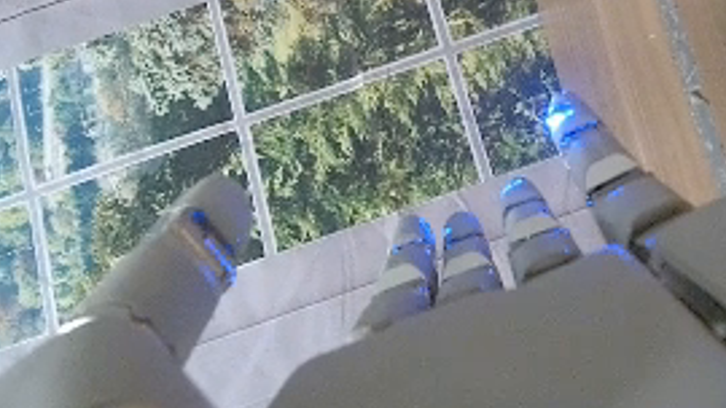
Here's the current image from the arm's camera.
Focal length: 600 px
I want to know how far pixel <307, 97> is from the camera. Reply in plain English.

The distance from the camera to pixel <307, 97> is 54.9 cm.

From where the camera sits, does pixel <603, 114> lie nearer than pixel <657, 151>?

no

When you look at this picture and think about how far things are from the camera, which would you say is nearer, pixel <100, 119> or pixel <660, 114>? Reply in plain English.

Comparing how far pixel <100, 119> and pixel <660, 114> are from the camera, the nearer is pixel <660, 114>.

Would pixel <544, 6> be more than 40 cm from the camera in this shot?

yes

distance from camera to pixel <9, 347>? Reply in plain English.

The z-distance from the camera to pixel <9, 347> is 57.0 cm.

Estimate the real-world distance between pixel <657, 151> and pixel <9, 347>. Reply in plain English.

A straight line from pixel <657, 151> to pixel <9, 347> would be 54.4 cm long.

